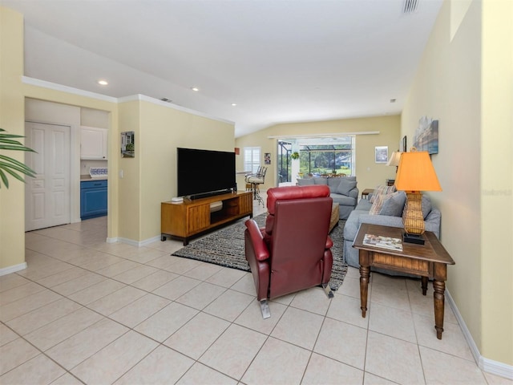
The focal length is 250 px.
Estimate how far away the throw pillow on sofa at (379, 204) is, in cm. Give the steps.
Endpoints: (369, 214), (391, 194)
Physical size ≈ 42.1 cm
Size in the image = √((391 - 369)² + (214 - 194)²) = 30 px
Depth = focal length · physical size / size in the image = 250 · 42.1 / 30 = 350.8 cm
